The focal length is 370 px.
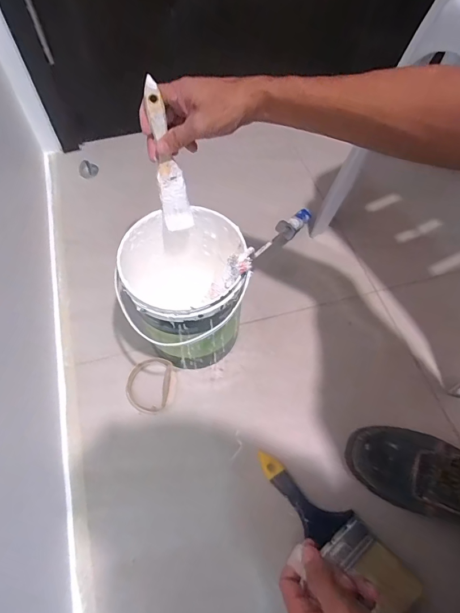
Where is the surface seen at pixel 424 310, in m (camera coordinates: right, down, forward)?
(0.355, 0.008, 0.692)

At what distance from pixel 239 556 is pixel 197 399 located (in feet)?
0.730

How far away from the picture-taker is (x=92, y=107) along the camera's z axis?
2.816 feet

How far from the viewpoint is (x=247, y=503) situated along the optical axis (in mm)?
537

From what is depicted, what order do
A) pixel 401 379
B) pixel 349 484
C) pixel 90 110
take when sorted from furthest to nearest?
pixel 90 110 > pixel 401 379 > pixel 349 484

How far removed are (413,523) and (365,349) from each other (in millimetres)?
258

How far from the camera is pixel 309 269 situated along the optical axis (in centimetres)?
73.0

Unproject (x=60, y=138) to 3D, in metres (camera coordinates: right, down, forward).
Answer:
(-0.403, -0.399, 0.860)

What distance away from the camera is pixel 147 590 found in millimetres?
474

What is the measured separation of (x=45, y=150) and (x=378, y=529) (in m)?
1.009

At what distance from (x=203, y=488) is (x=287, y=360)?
0.245 m

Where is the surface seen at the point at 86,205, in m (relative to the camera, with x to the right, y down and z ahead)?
(-0.319, -0.224, 0.806)

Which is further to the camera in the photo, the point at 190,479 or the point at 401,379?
the point at 401,379

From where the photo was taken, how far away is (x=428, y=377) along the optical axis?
62.5 cm

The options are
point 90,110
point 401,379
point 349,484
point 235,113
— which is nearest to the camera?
point 235,113

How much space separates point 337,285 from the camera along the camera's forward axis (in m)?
0.713

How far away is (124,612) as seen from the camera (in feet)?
1.505

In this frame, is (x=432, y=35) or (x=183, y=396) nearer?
(x=432, y=35)

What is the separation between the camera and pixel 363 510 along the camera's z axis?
525mm

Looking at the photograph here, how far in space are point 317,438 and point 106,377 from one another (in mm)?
357

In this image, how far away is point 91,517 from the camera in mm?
513

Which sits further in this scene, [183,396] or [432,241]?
[432,241]

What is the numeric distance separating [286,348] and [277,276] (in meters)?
0.147
